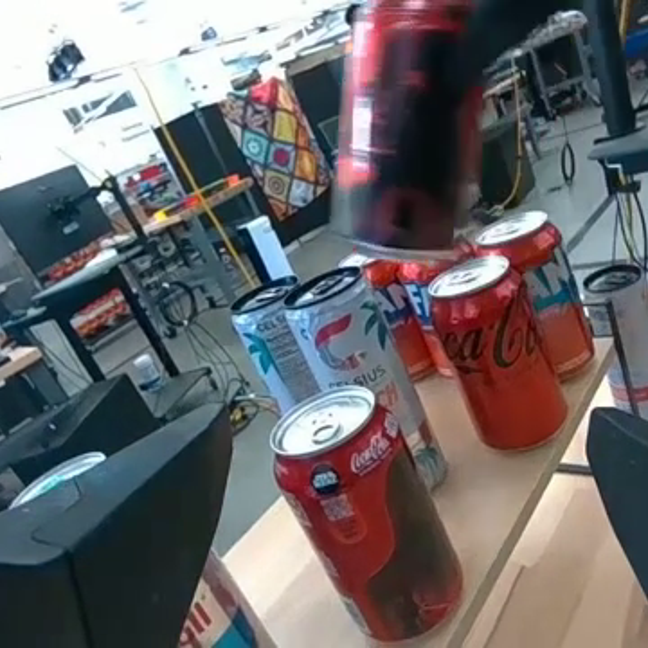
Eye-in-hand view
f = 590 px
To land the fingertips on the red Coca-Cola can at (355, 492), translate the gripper 1 centimeter left, 10 centimeters down and 12 centimeters forward.
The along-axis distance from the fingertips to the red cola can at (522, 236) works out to 32 centimeters.
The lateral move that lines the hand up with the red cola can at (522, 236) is 11 centimeters right.
